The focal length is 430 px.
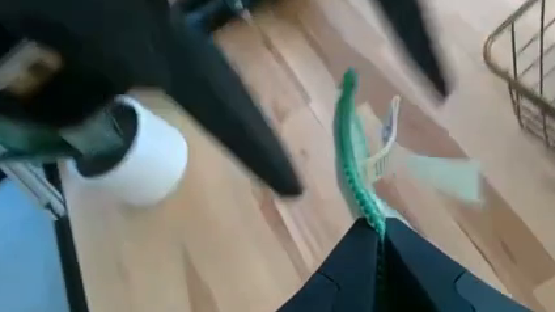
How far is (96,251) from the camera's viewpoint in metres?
0.490

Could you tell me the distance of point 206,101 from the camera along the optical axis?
0.390 ft

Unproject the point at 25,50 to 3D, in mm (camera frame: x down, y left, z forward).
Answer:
(-30, 71, 132)

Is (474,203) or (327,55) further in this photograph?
(327,55)

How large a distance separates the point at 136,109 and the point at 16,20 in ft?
1.123

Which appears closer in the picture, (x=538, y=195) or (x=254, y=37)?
(x=538, y=195)

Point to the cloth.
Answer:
(354, 176)

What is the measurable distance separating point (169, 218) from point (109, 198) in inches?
3.63

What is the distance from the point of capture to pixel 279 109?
18.35 inches

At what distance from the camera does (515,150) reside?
13.53 inches

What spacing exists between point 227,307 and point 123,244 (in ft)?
0.487

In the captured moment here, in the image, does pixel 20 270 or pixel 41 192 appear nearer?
pixel 41 192

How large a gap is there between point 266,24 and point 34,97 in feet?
1.365

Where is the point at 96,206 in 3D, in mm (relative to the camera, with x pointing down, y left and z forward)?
(58, 205, 517)

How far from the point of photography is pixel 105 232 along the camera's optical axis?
495mm

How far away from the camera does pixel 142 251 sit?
0.464 m

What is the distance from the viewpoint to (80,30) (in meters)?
0.115

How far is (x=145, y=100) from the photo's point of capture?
1.830 feet
